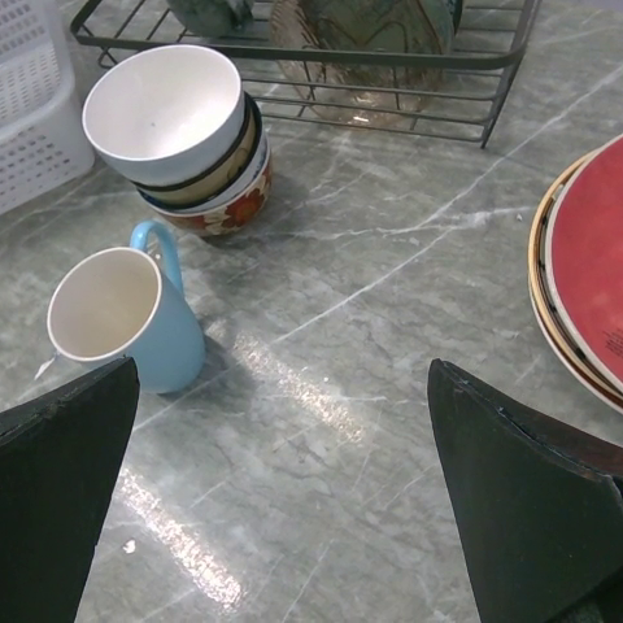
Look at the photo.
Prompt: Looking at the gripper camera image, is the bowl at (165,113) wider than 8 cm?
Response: Yes.

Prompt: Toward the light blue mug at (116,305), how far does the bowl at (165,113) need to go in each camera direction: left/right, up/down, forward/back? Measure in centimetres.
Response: left 3.2, down 14.9 and back 1.8

